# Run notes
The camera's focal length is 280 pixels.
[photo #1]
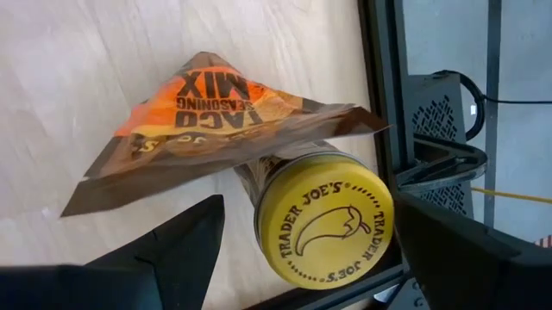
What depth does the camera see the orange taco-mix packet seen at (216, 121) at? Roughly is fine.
~99mm
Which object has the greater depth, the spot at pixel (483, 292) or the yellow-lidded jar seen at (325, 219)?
the yellow-lidded jar seen at (325, 219)
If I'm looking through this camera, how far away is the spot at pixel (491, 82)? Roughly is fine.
~1220mm
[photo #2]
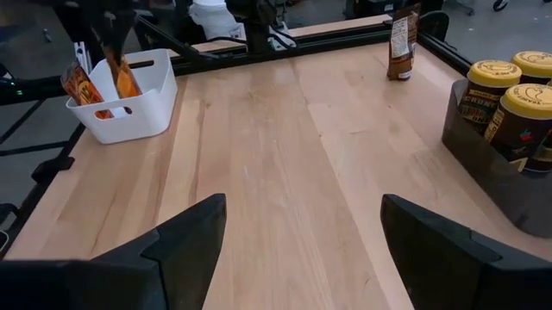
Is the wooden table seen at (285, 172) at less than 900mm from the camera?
yes
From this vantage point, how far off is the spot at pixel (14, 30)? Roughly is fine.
~3518mm
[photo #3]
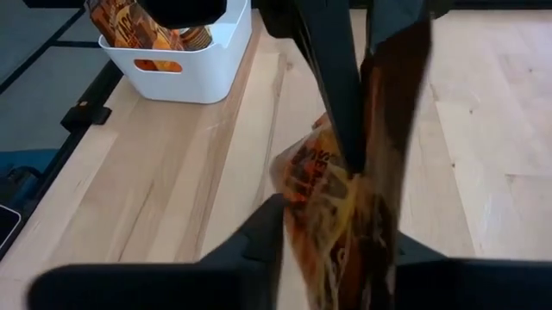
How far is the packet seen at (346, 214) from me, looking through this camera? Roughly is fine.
~82mm
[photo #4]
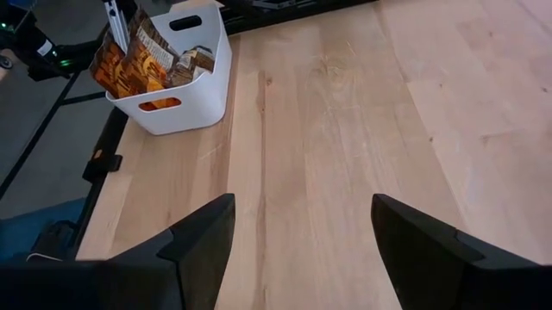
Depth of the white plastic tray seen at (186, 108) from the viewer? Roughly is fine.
~358mm
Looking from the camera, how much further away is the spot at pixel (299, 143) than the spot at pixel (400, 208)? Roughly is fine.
~252mm
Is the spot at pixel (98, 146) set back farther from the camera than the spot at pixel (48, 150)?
no
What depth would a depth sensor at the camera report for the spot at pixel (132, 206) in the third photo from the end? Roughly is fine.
~371mm
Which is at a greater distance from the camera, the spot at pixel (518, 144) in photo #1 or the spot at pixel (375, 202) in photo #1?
the spot at pixel (518, 144) in photo #1
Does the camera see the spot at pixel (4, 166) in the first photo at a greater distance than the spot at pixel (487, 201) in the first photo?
no
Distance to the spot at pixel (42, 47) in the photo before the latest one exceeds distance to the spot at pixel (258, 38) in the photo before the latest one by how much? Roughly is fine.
~1460mm
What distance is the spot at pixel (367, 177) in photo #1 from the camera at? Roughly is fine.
~90mm
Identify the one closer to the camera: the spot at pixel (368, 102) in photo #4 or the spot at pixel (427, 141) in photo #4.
the spot at pixel (427, 141) in photo #4
